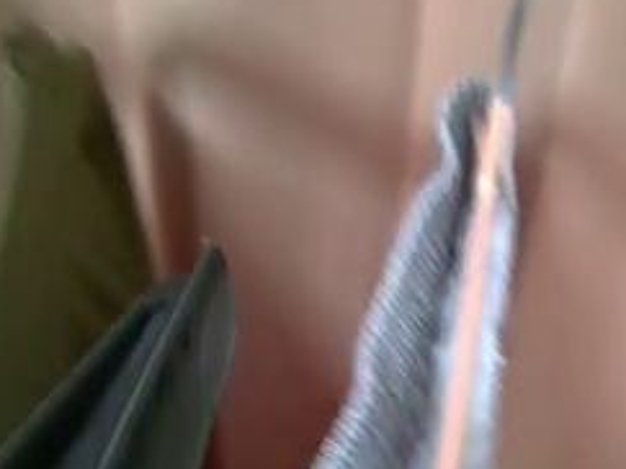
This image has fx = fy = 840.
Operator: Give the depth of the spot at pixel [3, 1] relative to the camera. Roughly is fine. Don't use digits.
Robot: Forty-seven centimetres
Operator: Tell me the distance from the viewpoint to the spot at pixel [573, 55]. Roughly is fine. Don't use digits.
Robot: Thirty-seven centimetres
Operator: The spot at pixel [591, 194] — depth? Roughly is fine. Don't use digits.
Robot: Forty centimetres
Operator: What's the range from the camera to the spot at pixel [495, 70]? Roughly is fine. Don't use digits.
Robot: Thirty-eight centimetres
